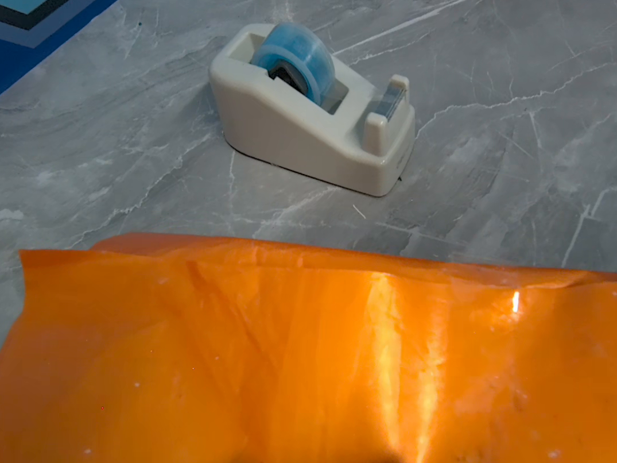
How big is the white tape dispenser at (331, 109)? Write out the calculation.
Physical span ≈ 11.9 cm
Edge pixels: (209, 69), (413, 136)
Apparent span = √((413 - 209)² + (136 - 69)²) = 215 px
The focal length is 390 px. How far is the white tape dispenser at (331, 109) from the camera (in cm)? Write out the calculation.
Depth = focal length × physical span / apparent span = 390 × 11.9 / 215 = 21.6 cm
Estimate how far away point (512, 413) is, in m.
0.10
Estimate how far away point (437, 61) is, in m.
0.28
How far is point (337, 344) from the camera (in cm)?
10.9
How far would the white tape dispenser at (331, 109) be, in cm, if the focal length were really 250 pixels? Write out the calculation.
Depth = focal length × physical span / apparent span = 250 × 11.9 / 215 = 13.8 cm
